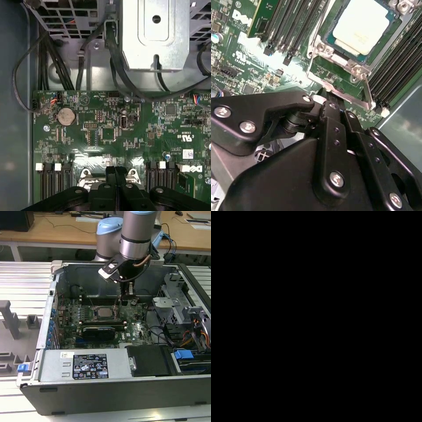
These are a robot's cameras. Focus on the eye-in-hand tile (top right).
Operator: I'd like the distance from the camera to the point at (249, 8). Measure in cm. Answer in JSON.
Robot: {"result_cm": 16.5}
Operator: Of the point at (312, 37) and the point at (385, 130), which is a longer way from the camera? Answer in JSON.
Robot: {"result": "point at (385, 130)"}
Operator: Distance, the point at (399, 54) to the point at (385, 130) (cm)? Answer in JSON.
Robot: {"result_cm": 9.0}
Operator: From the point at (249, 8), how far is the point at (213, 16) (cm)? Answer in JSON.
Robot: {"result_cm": 3.7}
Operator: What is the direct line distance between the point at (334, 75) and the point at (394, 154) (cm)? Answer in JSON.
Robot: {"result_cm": 11.5}
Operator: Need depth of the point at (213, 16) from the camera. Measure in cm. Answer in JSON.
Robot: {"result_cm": 16.7}
